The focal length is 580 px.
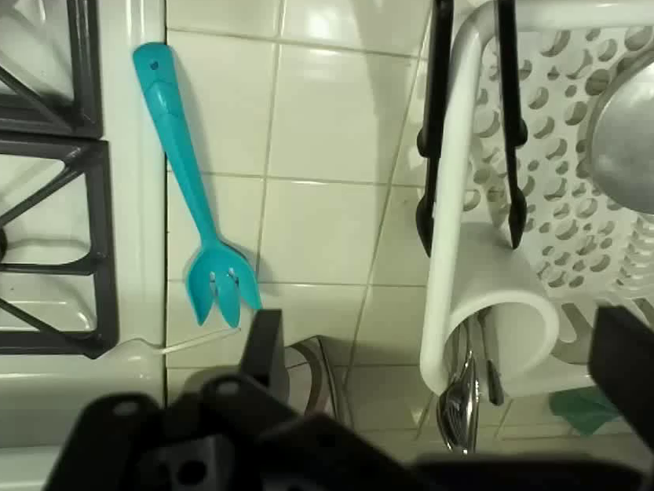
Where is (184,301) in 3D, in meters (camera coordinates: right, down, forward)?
(-0.139, 0.054, 0.560)

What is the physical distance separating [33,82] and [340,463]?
17.71 inches

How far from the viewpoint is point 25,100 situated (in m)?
0.441

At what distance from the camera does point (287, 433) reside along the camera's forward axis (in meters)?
0.093

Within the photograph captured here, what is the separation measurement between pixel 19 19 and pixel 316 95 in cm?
22.1

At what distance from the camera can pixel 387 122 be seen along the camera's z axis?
19.24 inches

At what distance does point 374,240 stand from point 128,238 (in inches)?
8.90

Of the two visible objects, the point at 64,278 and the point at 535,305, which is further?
the point at 64,278

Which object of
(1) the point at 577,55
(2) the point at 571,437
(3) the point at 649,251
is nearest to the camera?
(1) the point at 577,55

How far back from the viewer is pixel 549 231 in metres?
0.569

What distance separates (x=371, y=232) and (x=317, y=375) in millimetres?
167

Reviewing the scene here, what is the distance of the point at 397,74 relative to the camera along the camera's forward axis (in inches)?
18.38

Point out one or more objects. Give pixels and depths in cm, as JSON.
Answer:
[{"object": "teal fork", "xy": [180, 151], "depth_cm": 45.2}, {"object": "stove", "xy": [137, 205], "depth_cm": 50.2}]

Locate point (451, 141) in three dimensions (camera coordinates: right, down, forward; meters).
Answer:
(0.081, -0.068, 0.376)

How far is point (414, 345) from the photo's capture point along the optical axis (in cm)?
64.2

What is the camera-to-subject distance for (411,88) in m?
0.475

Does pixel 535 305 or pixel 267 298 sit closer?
pixel 535 305

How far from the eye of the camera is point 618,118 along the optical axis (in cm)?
47.8
